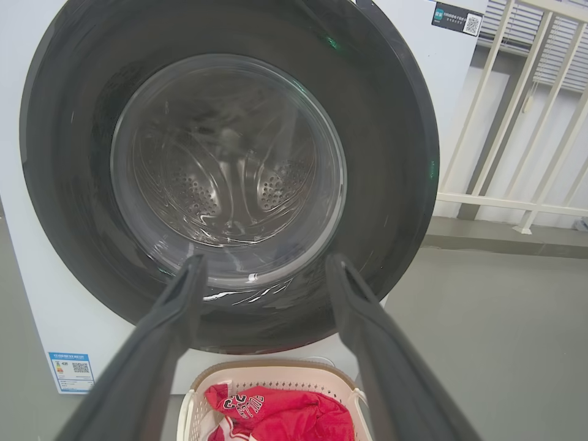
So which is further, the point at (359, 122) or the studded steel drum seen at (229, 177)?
studded steel drum seen at (229, 177)
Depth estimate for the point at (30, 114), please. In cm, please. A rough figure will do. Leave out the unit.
29
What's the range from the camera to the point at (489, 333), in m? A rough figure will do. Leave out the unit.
0.93
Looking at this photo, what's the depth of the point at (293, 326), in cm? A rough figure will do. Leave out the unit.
46
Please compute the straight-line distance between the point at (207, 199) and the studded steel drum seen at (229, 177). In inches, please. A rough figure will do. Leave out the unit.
2
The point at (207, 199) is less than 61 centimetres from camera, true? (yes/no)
yes
